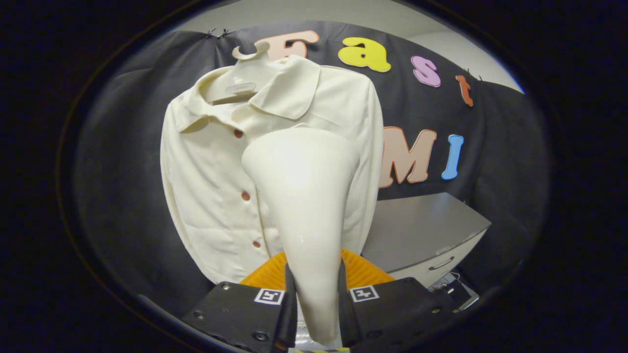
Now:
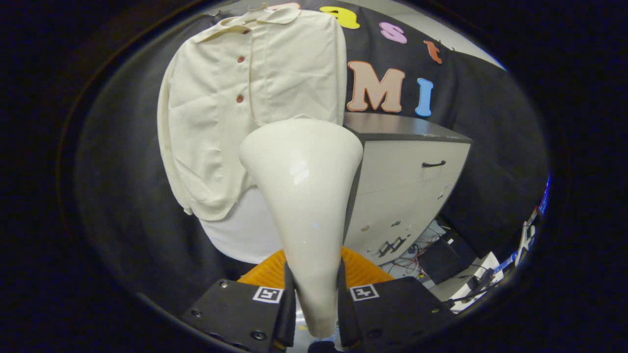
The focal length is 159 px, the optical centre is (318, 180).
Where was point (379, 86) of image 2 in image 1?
[408, 156]
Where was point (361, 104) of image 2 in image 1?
[386, 180]
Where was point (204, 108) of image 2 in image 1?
[223, 241]
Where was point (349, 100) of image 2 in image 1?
hidden
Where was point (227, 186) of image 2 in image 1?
hidden
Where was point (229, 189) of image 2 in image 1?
hidden
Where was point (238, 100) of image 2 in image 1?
[257, 242]
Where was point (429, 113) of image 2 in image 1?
[455, 174]
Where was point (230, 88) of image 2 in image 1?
[245, 231]
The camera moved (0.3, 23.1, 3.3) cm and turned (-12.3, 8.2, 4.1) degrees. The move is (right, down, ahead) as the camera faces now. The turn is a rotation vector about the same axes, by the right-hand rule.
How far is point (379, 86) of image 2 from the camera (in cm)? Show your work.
Match in image 1: (408, 156)
Lens distortion: too large to triangulate
Depth ≈ 57.0 cm
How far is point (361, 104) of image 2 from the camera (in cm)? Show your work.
Match in image 1: (386, 180)
Lens distortion: too large to triangulate
Depth ≈ 61.4 cm
